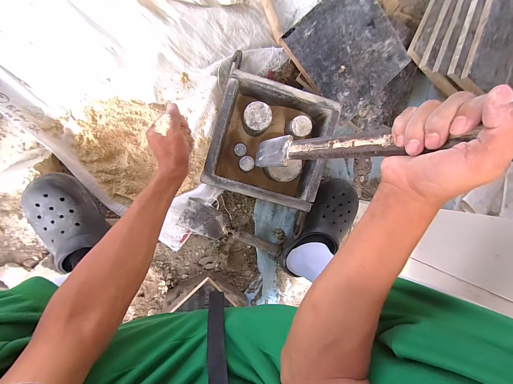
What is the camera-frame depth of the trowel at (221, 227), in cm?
59.8
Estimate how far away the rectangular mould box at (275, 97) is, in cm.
54.6
